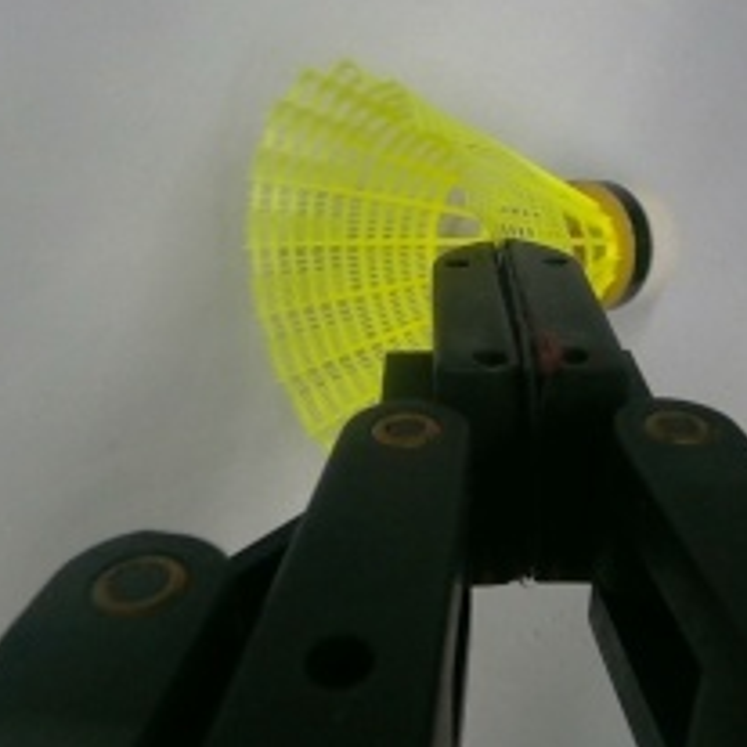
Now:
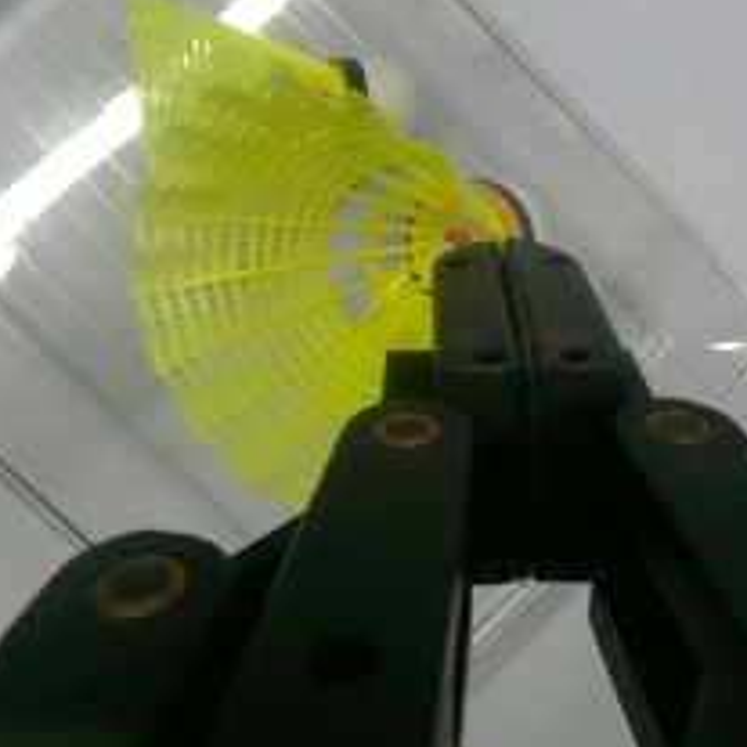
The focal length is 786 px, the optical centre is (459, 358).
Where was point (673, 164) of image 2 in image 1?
out of view
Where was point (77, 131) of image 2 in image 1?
out of view
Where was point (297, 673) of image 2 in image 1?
on the gripper
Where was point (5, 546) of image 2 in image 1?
out of view
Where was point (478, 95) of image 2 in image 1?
out of view
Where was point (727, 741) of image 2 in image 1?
on the gripper
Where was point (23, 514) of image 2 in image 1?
out of view
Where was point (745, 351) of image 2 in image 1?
out of view
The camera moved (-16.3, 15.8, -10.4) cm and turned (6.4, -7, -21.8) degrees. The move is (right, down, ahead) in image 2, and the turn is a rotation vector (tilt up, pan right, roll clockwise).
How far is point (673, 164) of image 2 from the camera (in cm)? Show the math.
In image 1: out of view, so can't triangulate
Depth by eye ≈ 26.6 cm
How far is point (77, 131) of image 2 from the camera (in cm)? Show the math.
In image 1: out of view, so can't triangulate
Depth by eye ≈ 24.6 cm
